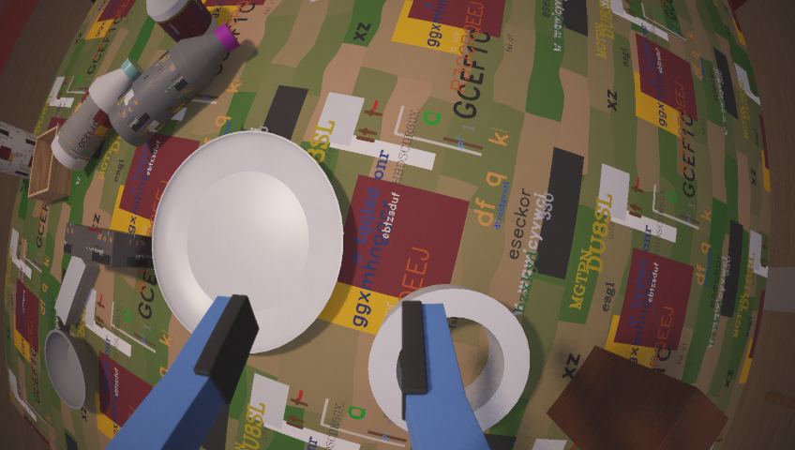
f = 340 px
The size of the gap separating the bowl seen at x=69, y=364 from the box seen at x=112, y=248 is 10.5cm.
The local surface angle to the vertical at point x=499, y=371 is 1°.
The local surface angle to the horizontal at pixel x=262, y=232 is 0°.
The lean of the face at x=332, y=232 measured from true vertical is 62°.
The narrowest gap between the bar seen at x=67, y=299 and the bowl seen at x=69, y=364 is 0.7cm.
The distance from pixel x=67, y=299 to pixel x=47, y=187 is 18.3cm.
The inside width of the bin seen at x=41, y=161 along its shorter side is 6.2cm.
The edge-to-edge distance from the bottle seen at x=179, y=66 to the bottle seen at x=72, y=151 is 0.9cm.
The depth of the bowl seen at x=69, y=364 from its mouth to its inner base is 2.9cm.
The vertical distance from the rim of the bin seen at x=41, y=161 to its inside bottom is 3.5cm.
